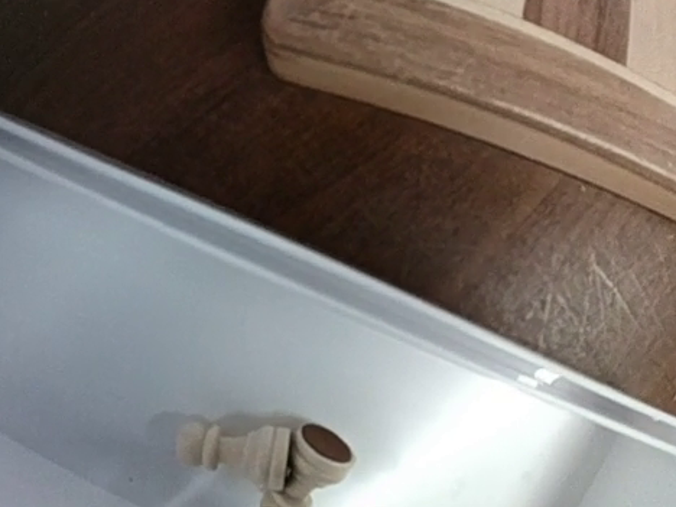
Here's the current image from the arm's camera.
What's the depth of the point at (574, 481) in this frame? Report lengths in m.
Roughly 0.126 m
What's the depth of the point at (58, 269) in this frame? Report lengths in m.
Roughly 0.111 m
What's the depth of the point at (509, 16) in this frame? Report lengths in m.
Roughly 0.097 m
